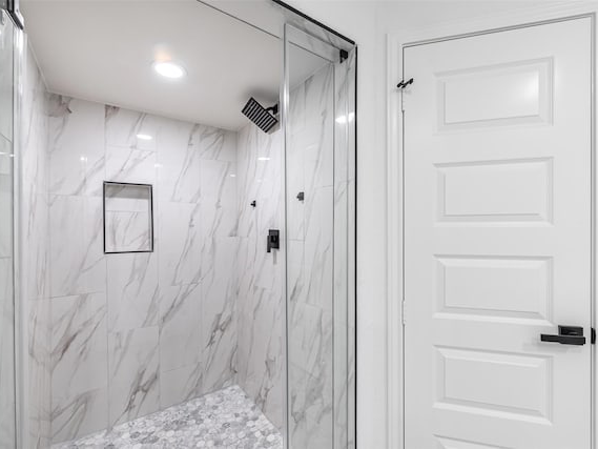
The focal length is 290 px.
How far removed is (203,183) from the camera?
2.30m

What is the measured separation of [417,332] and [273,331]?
109 centimetres

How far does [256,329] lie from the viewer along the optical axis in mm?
2216

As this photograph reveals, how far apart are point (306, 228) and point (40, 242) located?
4.95 ft

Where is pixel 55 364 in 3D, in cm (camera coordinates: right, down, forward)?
(-151, 86, 171)

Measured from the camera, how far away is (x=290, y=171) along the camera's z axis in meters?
1.09

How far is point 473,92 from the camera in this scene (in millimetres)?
1143

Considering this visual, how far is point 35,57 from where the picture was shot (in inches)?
50.7

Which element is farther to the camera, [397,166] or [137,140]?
[137,140]

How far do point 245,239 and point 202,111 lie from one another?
102 cm

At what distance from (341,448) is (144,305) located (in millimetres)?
1584

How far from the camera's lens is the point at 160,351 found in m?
2.10

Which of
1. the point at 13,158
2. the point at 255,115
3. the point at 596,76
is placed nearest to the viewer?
the point at 13,158

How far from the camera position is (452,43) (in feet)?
3.85

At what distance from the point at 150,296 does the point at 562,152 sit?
2.40 meters

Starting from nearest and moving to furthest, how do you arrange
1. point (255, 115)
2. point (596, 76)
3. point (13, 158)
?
point (13, 158) → point (596, 76) → point (255, 115)

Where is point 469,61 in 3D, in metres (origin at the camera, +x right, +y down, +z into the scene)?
(0.67, -0.64, 1.15)

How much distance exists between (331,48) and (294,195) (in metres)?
0.65

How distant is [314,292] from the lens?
117cm

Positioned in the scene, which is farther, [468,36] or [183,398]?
[183,398]

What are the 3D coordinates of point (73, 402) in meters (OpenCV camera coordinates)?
(-1.44, 1.13, 1.76)

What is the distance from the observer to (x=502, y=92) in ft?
3.65

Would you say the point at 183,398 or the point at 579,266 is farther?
the point at 183,398
